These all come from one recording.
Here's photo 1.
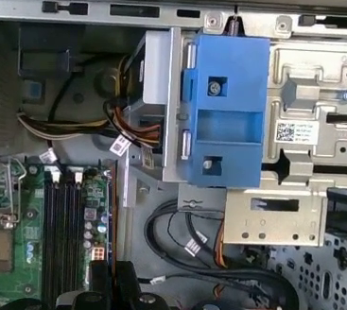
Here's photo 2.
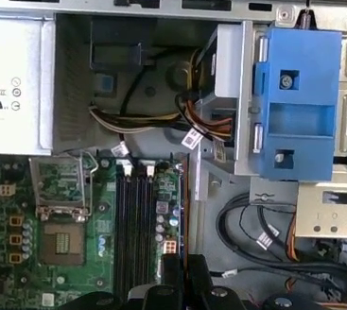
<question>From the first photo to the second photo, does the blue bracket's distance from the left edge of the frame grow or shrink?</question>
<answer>grow</answer>
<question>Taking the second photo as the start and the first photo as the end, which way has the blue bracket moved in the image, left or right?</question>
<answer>left</answer>
